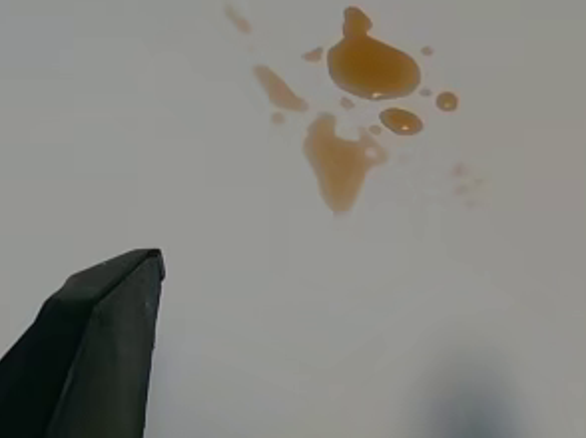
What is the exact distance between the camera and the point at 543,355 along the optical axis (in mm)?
186

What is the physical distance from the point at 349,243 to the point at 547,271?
5.2 centimetres

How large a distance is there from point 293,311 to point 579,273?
0.250ft

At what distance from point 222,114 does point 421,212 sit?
0.062 metres

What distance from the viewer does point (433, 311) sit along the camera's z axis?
19.1 centimetres

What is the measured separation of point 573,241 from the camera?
0.209m

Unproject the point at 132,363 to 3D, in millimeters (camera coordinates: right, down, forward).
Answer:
(-22, 19, 107)

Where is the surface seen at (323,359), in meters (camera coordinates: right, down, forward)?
(0.007, 0.032, 0.180)

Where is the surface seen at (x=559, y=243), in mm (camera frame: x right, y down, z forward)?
(71, 7, 208)

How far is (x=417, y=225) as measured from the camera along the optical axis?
20.7 centimetres

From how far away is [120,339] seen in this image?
103 millimetres

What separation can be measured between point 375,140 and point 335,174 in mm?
18

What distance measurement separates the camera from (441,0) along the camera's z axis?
0.268 meters

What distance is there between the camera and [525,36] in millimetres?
262

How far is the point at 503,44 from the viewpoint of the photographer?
0.845 feet

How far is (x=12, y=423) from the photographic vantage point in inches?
3.17

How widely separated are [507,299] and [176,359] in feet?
0.270
